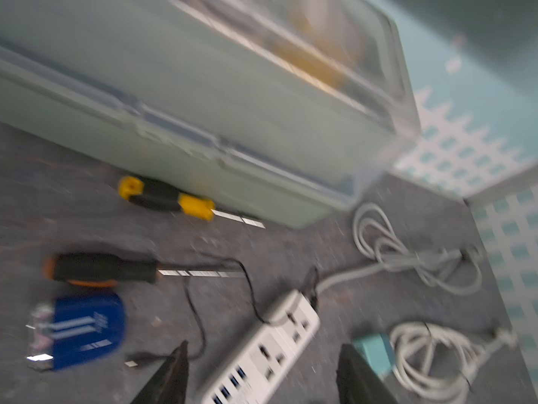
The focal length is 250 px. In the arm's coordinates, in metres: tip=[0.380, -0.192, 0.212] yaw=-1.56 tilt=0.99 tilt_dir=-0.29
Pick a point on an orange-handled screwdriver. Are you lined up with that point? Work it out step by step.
Orange-handled screwdriver: at (102, 269)
Going straight down, the gripper lands at: (179, 357)
Error right in the picture: about -0.086 m
Error up in the picture: about 0.071 m
Picture right, in the arm's axes = (cos(yaw), sin(yaw)) = (cos(-1.56), sin(-1.56)) = (0.011, -1.000)
Picture up, in the arm's axes = (-sin(yaw), cos(yaw)) = (1.000, 0.011)
Move = error right * picture right + error up * picture up = -0.086 * (0.011, -1.000) + 0.071 * (1.000, 0.011) = (0.070, 0.087) m
New position = tip + move = (0.380, -0.192) + (0.070, 0.087) = (0.450, -0.105) m
Distance to move = sqrt(0.070^2 + 0.087^2) = 0.112 m
Lined up (within 0.02 m)? 0.112 >= 0.02, so no
